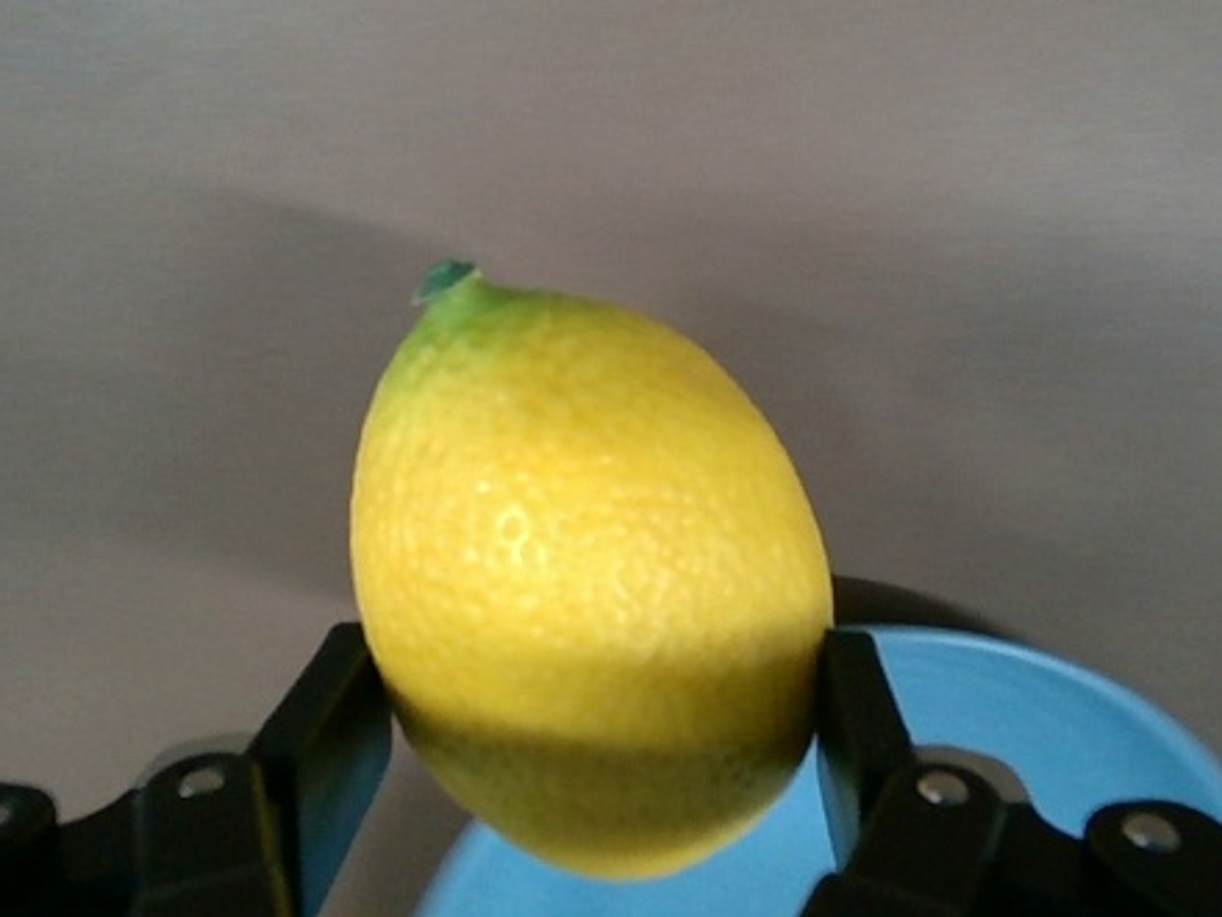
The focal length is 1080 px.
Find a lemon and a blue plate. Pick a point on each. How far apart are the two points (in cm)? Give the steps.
Lemon: pixel (595, 587), depth ≈ 11.8 cm
Blue plate: pixel (1084, 740), depth ≈ 24.2 cm
Difference across the image ≈ 12.3 cm
Depth difference = 24.2 − 11.8 = 12.4 cm
Total distance = √(difference across the image² + depth difference²) = √(12.3² + 12.4²) = 17.5 cm
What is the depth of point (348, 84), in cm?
21.7
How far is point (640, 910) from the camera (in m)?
0.245
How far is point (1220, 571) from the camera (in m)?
0.250
